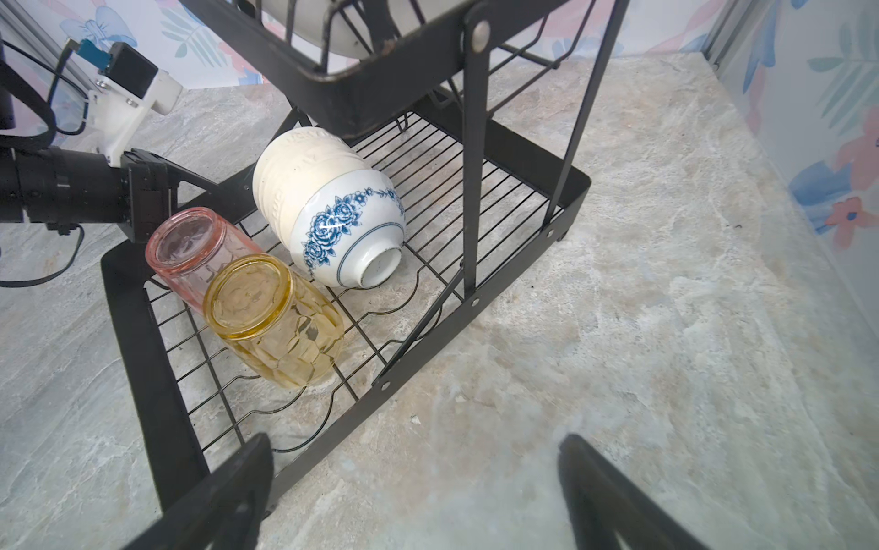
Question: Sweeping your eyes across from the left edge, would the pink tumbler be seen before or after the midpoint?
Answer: before

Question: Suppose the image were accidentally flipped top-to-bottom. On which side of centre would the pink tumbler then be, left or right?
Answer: left

